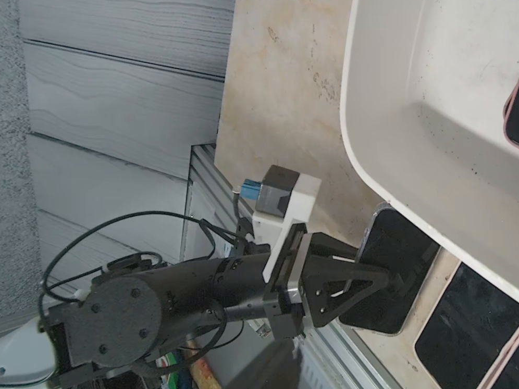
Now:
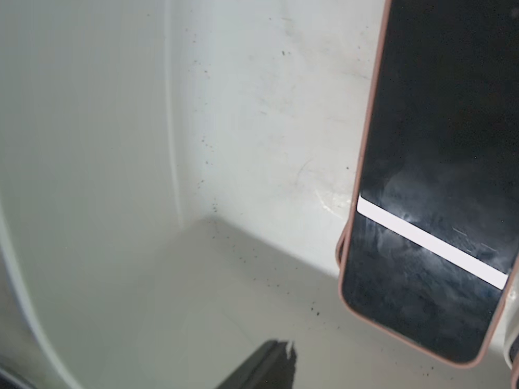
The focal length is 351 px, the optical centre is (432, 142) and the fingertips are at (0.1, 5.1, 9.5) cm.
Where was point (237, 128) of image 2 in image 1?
[450, 42]
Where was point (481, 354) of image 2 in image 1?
out of view
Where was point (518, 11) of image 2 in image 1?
out of view
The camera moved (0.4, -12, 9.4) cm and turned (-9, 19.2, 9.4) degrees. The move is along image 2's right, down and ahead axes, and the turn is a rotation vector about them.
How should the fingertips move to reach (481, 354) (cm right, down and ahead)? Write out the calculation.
Same point in image 1: out of view, so can't triangulate
Depth ≈ 15.1 cm
Right of the camera ≈ 2.1 cm
Down from the camera ≈ 8.5 cm
From the fingertips = (right, down, depth) - fingertips = (2.1, 8.5, 15.1) - (0.1, 5.1, 9.5) = (2.0, 3.4, 5.6) cm
Between the fingers? no
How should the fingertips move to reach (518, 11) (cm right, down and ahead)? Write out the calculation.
Same point in image 1: out of view, so can't triangulate
Depth ≈ 10.8 cm
Right of the camera ≈ 2.6 cm
Down from the camera ≈ -3.8 cm
From the fingertips = (right, down, depth) - fingertips = (2.6, -3.8, 10.8) - (0.1, 5.1, 9.5) = (2.5, -8.9, 1.3) cm
Between the fingers? no
